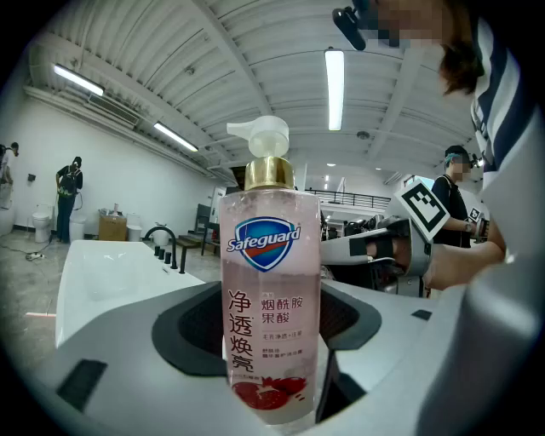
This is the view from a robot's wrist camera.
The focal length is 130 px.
* **3D dist the spot at (x=230, y=176) to the spot at (x=195, y=199) (metres):** 1.50
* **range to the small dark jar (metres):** not in this picture
* **depth at the spot at (x=317, y=134) (metres):** 2.12
